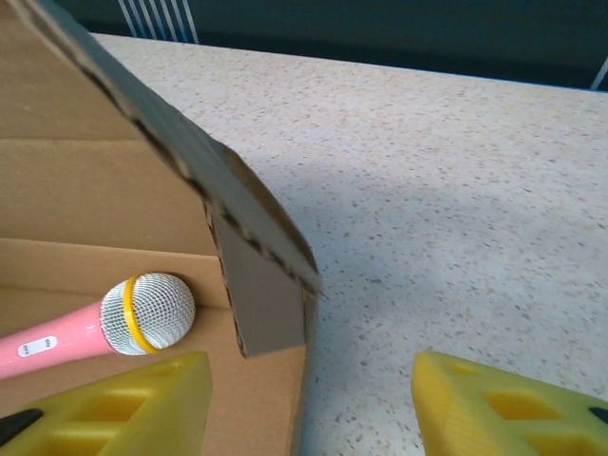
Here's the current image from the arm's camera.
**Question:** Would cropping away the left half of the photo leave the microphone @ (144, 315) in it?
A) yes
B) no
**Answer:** B)

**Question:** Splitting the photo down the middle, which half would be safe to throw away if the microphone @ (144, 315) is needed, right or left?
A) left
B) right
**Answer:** B)

